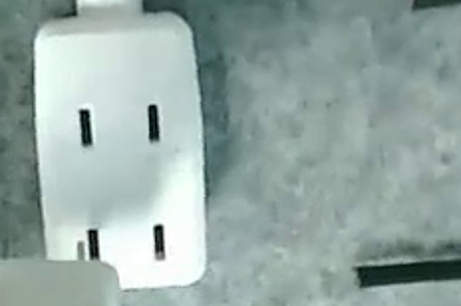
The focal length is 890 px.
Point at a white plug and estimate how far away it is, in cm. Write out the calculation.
Location: (114, 68)
Endpoints: (36, 136), (201, 126)
Span in the image = sqrt((201 - 36)^2 + (136 - 126)^2) = 165 px
True span: about 3.0 cm
Depth = focal length * true span / span in the image = 890 * 3.0 / 165 = 16.2 cm
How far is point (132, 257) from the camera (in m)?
0.172
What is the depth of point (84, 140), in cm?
16.4
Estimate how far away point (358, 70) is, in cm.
17.7
